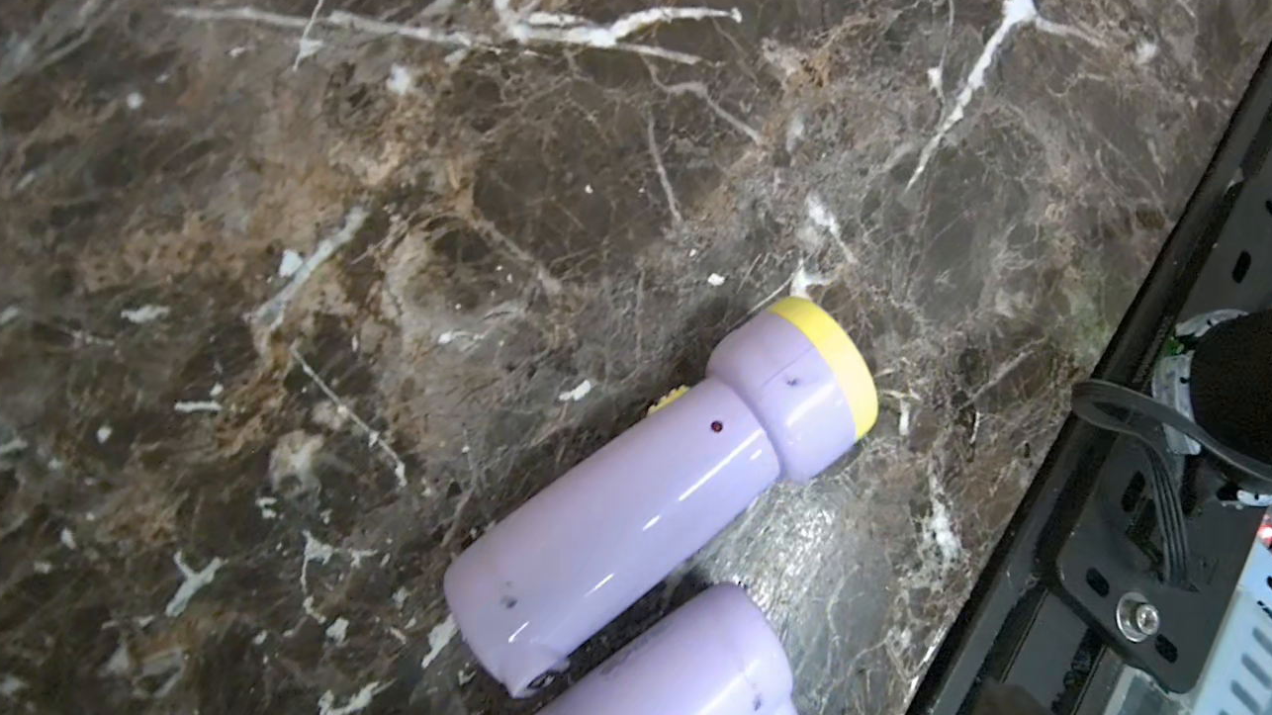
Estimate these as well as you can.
[INFO] the lilac flashlight near (778, 406) maximum length: 4.7 inches
[INFO] the lilac flashlight near (778, 406) z-depth: 6.9 inches
[INFO] estimated width of the lilac flashlight near (778, 406): 1.4 inches
